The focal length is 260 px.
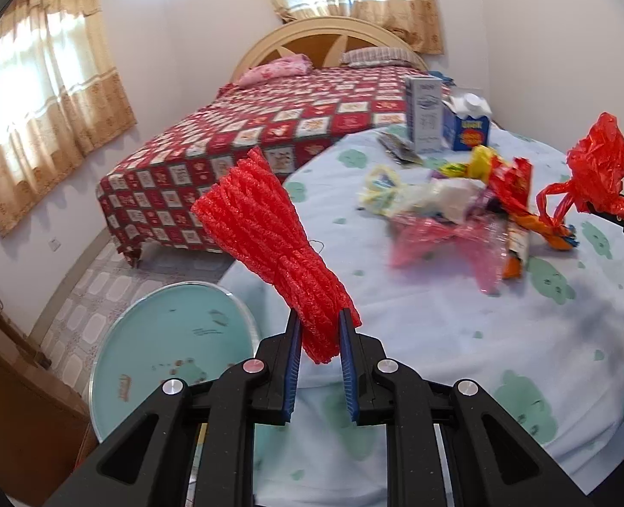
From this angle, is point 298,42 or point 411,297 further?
point 298,42

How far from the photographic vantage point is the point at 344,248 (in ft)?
0.845

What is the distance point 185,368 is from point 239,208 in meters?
0.346

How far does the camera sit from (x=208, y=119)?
1.136 m

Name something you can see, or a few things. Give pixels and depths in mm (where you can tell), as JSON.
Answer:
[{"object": "round glass-topped stool", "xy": [169, 347]}, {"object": "grey carton", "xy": [424, 113], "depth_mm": 351}, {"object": "red foam net sleeve", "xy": [268, 244]}, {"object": "blue carton", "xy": [469, 126], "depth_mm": 353}, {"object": "bed", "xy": [276, 124], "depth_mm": 679}]

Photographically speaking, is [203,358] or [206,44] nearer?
[203,358]

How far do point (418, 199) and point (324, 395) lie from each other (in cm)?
17.6

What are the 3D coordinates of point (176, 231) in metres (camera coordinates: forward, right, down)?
(1.046, -0.592, -0.094)

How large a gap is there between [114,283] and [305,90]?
156.1 cm

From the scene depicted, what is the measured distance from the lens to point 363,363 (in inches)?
3.17

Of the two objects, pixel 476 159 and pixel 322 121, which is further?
pixel 322 121

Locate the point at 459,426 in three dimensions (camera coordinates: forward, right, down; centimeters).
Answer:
(5.2, 3.9, 4.7)

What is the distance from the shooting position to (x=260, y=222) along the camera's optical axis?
11.5cm

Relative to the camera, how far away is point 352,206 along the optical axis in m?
0.308

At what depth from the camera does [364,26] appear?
1.690 m

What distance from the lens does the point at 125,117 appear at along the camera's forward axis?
65.54 inches

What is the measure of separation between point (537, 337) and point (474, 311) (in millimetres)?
64

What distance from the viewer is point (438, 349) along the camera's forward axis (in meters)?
0.164
